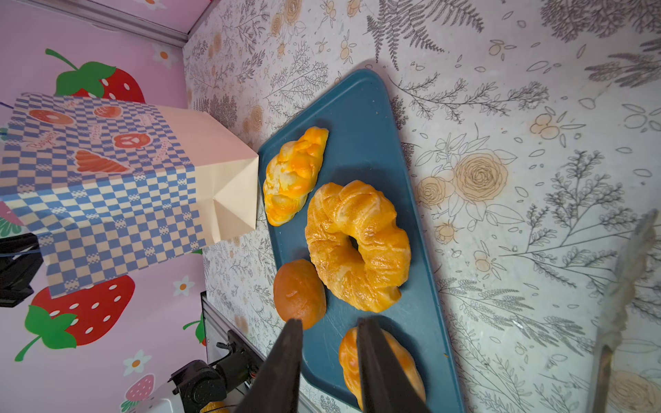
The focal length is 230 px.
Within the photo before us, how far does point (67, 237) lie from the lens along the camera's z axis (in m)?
0.270

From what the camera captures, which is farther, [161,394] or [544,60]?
[161,394]

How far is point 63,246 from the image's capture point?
267mm

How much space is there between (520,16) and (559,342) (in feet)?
0.755

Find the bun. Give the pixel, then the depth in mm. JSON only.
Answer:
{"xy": [299, 289], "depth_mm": 318}

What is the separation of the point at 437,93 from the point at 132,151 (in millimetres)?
385

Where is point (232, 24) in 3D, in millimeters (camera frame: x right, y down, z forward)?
(-187, -337, 465)

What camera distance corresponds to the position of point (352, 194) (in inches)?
9.64

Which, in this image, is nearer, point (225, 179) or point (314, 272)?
point (314, 272)

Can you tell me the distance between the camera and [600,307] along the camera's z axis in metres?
0.158

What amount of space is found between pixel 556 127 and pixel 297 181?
25.1 cm

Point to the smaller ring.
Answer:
(322, 239)

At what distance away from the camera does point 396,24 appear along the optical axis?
23.7 centimetres

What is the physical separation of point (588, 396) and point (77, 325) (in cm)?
92.0

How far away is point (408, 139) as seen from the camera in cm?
24.0

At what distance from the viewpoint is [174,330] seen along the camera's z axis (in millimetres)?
740

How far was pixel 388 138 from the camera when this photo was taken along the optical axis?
0.251 metres

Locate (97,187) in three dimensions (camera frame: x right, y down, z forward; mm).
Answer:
(-260, -18, 263)

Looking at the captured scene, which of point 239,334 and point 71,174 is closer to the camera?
point 71,174
